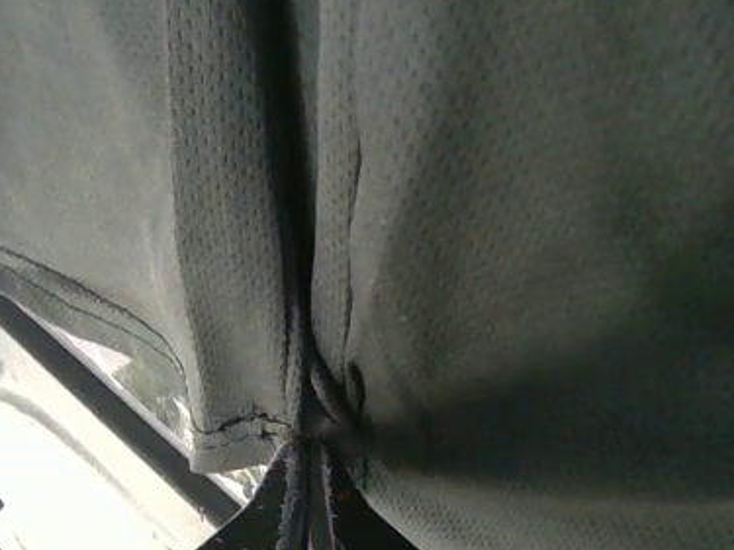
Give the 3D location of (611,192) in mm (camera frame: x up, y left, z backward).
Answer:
(8, -23, -76)

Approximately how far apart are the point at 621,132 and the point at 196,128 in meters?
0.050

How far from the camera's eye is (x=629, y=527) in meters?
0.103

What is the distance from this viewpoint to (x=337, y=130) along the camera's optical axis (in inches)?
3.60

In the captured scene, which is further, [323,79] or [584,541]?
[584,541]

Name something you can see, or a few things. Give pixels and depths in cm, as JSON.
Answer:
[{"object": "black cloth", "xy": [584, 175], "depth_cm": 7.7}]

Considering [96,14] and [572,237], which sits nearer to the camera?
[572,237]

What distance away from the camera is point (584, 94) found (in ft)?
0.236

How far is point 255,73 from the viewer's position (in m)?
0.091

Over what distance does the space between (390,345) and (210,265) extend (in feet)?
0.094

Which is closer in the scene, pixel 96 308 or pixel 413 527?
pixel 413 527

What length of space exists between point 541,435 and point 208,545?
0.046 m

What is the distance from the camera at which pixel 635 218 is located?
75 millimetres

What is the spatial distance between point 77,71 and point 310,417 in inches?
2.64

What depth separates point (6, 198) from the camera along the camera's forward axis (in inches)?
6.51

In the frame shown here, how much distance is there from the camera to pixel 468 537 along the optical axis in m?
0.129

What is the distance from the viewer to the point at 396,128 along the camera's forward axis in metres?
0.083

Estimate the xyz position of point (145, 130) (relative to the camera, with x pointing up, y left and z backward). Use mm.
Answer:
(22, 33, -115)
